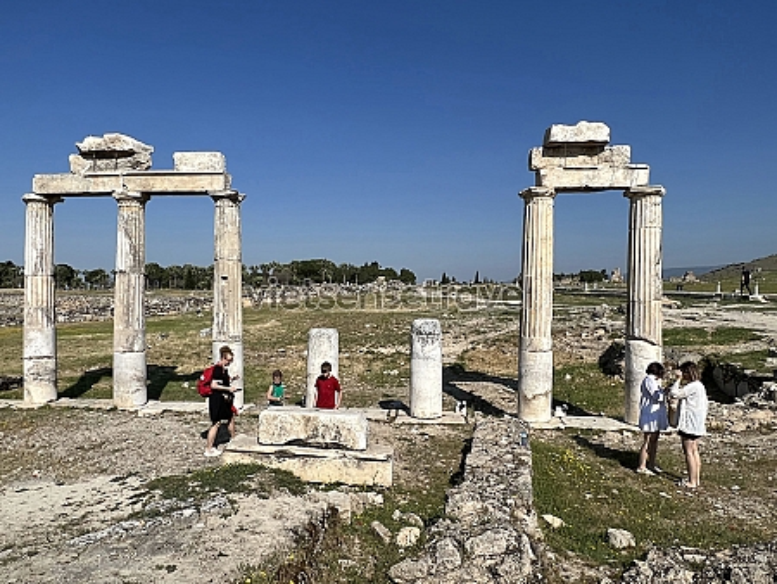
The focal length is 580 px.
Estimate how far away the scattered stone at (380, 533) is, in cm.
710.4
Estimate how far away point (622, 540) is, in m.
7.09
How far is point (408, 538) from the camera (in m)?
7.00
